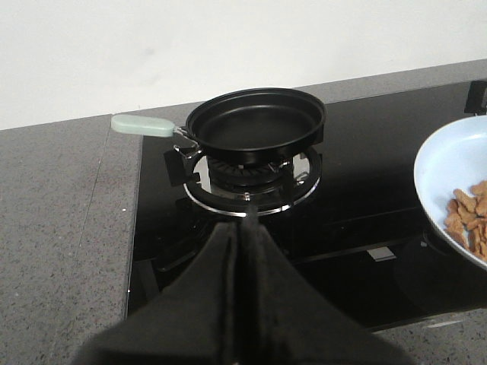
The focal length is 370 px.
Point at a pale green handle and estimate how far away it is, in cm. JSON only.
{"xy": [124, 123], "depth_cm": 38.4}
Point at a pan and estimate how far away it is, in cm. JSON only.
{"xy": [253, 127], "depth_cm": 47.4}
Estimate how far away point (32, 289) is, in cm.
36.4
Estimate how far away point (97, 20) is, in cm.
60.2
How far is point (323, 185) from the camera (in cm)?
45.7
